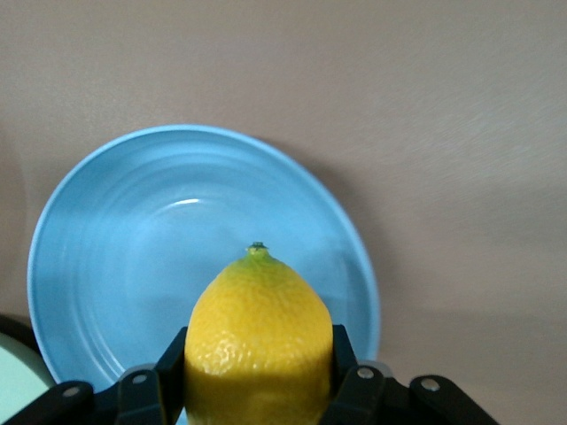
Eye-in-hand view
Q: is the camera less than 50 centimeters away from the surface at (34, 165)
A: yep
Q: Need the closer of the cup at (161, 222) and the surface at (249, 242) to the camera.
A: not found
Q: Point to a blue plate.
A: (132, 257)
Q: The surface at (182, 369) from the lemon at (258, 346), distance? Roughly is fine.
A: roughly 3 centimeters
